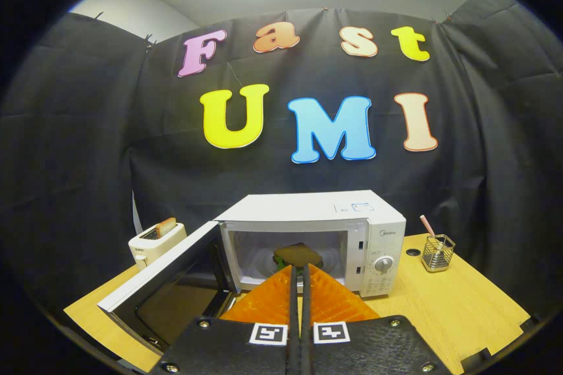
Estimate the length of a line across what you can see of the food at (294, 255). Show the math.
Real size ≈ 12.4 cm
Endpoints: (273, 256), (319, 255)
Size in pixels = sqrt((319 - 273)^2 + (256 - 255)^2) = 46 px
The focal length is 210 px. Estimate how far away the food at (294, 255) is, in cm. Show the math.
Depth = focal length * real size / size in pixels = 210 * 12.4 / 46 = 56.6 cm
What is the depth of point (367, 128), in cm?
80.1
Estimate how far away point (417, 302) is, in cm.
37.2
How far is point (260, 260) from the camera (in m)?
0.57
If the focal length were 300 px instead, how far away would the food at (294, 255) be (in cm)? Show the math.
Depth = focal length * real size / size in pixels = 300 * 12.4 / 46 = 80.9 cm
